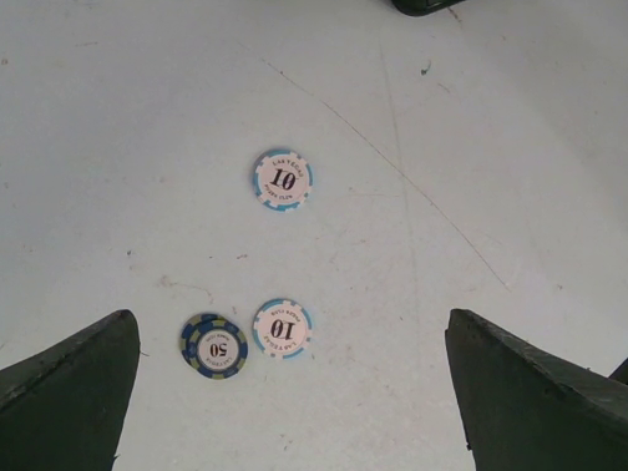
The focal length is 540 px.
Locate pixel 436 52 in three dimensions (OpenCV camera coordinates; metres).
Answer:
(0.088, -0.131, 0.393)

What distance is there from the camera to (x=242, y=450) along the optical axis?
0.359 m

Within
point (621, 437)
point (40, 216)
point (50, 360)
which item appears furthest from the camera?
point (40, 216)

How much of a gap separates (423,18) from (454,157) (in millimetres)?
104

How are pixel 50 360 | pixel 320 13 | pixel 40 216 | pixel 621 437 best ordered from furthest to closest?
pixel 320 13 → pixel 40 216 → pixel 50 360 → pixel 621 437

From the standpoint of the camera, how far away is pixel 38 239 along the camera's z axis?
0.359 metres

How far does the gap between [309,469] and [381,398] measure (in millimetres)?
70

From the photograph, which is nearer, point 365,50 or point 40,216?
point 40,216

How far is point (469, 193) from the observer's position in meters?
0.387

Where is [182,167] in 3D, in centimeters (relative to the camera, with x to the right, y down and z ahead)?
(-9.2, -4.7, 37.1)

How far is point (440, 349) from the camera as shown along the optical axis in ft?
1.234

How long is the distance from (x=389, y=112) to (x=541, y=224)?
13.6 centimetres

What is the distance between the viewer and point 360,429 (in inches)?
14.45

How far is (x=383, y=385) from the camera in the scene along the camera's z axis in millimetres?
371

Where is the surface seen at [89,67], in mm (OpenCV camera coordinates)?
(-157, -116, 371)

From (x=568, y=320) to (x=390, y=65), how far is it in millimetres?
223

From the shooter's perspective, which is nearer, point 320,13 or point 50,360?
point 50,360

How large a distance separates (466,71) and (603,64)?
0.340ft

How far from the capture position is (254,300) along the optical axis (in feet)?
1.208

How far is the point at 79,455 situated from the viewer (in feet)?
0.346

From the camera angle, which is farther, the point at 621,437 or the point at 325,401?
the point at 325,401

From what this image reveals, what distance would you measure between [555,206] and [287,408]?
0.239m

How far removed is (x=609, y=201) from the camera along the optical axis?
39.5 centimetres
